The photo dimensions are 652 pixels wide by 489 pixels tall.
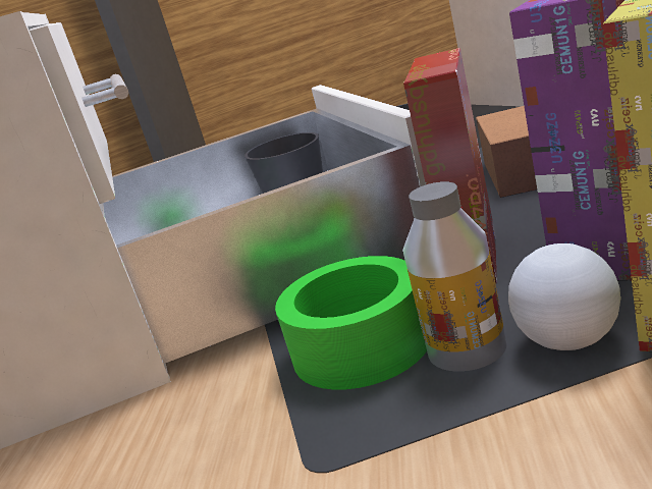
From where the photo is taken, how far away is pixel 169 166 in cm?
76.4

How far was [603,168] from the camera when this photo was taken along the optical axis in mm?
482

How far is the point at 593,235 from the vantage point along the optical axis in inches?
20.00

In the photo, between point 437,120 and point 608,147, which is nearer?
point 608,147

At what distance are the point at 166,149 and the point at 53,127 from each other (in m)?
2.347

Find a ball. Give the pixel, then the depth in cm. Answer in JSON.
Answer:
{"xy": [564, 296], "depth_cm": 41.7}

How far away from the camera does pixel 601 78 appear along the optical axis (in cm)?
45.7

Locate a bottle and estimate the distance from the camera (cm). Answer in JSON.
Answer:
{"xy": [452, 281], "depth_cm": 43.7}

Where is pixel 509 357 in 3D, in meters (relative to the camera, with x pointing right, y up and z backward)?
(0.119, -0.073, -0.463)

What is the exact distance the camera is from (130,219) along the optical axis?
767 millimetres

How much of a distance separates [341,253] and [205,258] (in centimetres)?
11.0

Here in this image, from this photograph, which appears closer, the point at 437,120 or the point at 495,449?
the point at 495,449

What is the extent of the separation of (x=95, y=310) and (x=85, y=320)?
0.034ft

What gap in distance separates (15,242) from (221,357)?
176mm

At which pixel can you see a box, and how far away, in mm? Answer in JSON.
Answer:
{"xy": [449, 133], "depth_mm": 514}

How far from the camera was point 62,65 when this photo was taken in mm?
475

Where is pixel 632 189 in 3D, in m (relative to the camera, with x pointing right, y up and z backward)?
(0.167, 0.030, -0.391)

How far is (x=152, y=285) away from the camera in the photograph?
0.539 m

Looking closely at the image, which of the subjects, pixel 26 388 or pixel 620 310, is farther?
pixel 26 388

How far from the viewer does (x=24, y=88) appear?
1.508 feet
